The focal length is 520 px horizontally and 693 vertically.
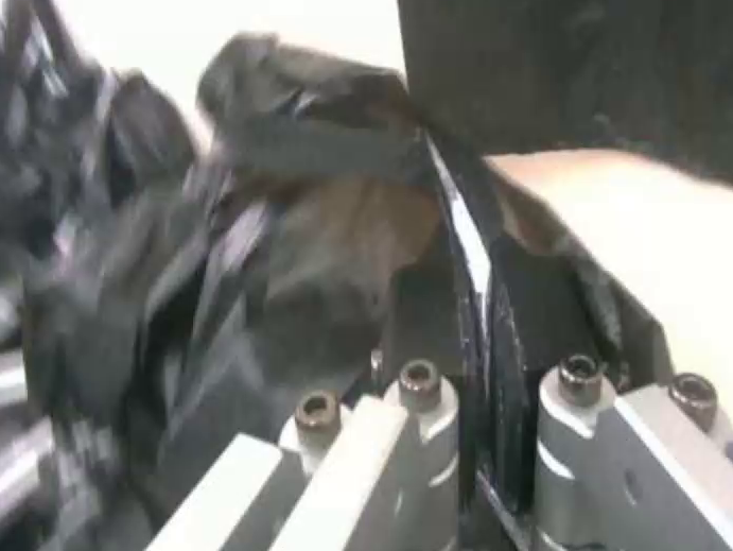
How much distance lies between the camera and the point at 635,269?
0.424 m

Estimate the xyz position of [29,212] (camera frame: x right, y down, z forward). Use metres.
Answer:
(-0.470, -0.067, 0.774)

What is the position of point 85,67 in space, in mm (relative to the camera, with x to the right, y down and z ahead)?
(-427, -240, 828)

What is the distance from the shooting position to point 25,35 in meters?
0.841

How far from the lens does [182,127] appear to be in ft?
2.445

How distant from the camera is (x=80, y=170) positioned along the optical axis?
0.770 meters

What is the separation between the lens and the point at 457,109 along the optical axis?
0.385 m

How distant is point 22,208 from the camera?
78.0cm

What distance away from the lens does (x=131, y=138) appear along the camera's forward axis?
715mm

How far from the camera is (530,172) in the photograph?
44.7 centimetres

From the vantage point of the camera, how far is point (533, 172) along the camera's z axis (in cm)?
44.7

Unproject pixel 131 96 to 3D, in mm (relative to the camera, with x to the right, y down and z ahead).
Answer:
(-321, -186, 740)
